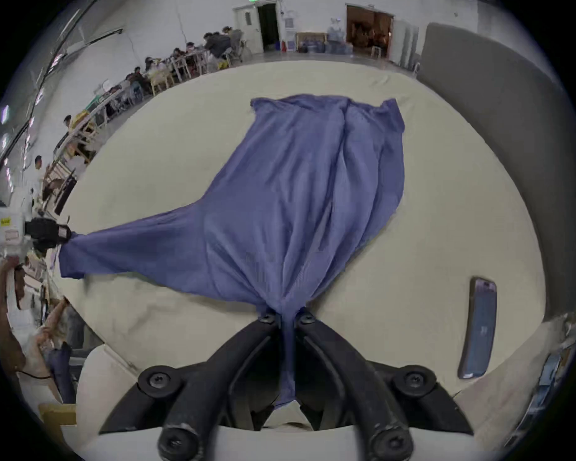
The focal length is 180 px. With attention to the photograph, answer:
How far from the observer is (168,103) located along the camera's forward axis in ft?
1.946

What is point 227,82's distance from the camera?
58.3 centimetres

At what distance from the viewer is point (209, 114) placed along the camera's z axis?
40.8 cm

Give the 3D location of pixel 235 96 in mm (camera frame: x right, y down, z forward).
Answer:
(-174, -447, 460)

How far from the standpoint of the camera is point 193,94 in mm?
570

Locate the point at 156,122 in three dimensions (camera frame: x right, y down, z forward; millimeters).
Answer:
(-513, -428, 478)

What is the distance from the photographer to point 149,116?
54.9 cm

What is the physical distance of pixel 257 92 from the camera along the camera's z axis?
45.7 centimetres

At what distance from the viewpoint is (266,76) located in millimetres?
555

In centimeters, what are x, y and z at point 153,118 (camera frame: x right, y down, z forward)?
(-58.7, -49.4, 51.9)

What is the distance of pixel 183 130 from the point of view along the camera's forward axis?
1.257 ft

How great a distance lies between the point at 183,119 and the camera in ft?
1.408
